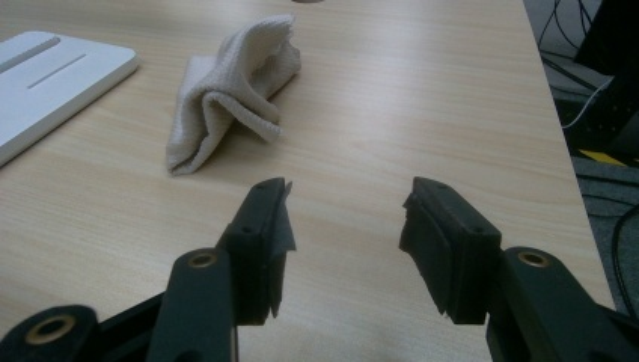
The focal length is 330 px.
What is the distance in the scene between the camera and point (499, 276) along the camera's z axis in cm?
6.7

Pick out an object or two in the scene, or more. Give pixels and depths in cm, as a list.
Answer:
- cloth (228, 91): 17.0 cm

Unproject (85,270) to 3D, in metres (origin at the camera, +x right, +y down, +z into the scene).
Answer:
(-0.111, 0.042, 0.155)

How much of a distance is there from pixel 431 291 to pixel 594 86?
1.640 m

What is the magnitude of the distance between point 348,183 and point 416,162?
4.5 centimetres

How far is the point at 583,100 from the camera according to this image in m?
1.275

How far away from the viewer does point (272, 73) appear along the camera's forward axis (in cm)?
23.2

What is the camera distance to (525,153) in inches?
7.86

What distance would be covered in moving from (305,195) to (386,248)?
0.053 m

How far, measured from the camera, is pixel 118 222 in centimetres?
17.4

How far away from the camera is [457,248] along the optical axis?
71mm

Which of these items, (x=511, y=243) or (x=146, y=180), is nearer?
(x=511, y=243)

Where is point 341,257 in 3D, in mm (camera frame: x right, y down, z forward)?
(11, 36, 156)

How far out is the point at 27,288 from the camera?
5.89 inches

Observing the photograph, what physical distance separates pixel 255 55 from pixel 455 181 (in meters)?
0.139

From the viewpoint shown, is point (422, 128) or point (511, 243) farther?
point (422, 128)

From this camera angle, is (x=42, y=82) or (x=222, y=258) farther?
(x=42, y=82)

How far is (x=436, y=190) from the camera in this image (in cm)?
8.7
